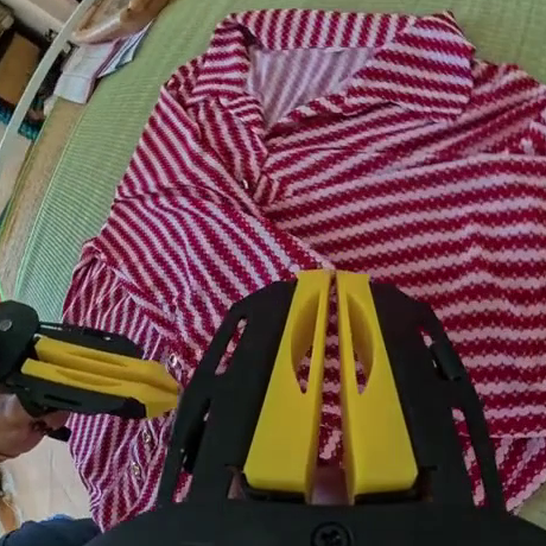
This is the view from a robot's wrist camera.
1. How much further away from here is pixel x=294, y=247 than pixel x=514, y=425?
By about 3.5 inches.
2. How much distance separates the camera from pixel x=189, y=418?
2.9 inches from the camera.
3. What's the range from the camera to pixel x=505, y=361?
Estimated at 5.0 inches.
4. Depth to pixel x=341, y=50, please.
8.8 inches from the camera.
